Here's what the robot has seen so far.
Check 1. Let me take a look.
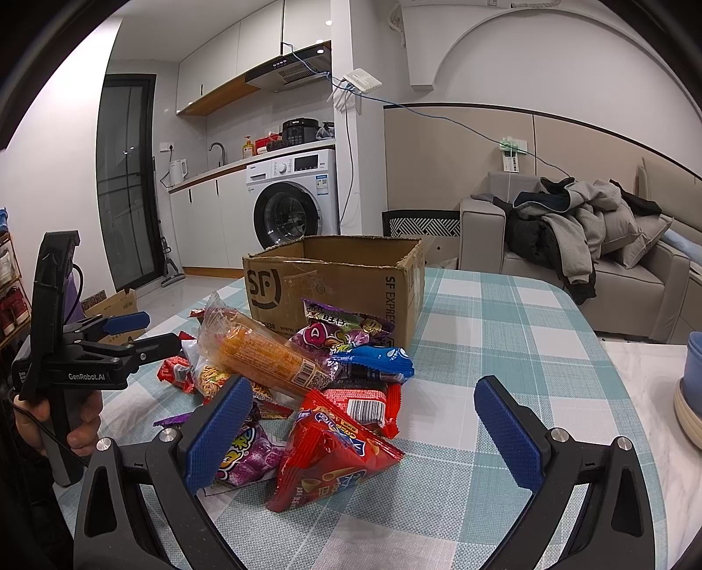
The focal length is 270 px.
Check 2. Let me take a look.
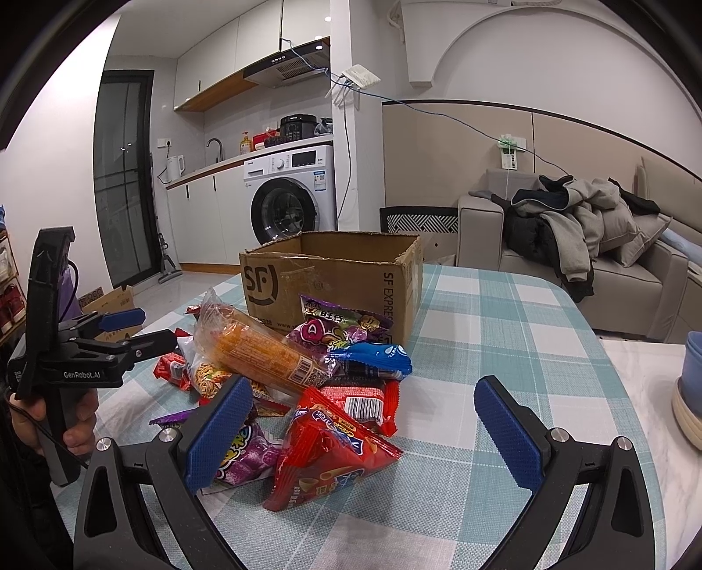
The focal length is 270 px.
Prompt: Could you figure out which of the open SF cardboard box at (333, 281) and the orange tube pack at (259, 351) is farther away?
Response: the open SF cardboard box

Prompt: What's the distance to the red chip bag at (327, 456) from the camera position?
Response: 12 cm

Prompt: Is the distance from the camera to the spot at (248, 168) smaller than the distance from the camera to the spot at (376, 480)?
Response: no

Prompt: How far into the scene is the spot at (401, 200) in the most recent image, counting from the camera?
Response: 192 cm

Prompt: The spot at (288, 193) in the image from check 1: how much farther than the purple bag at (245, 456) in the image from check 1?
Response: 136 cm

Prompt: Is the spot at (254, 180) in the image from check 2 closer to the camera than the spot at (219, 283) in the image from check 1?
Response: yes

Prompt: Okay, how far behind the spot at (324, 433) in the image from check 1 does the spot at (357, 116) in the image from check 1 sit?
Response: 115 cm

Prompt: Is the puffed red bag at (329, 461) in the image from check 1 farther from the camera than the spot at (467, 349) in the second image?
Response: no

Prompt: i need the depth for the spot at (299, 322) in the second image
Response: 29 cm

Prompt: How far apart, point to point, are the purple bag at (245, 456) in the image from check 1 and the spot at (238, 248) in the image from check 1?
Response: 210 cm

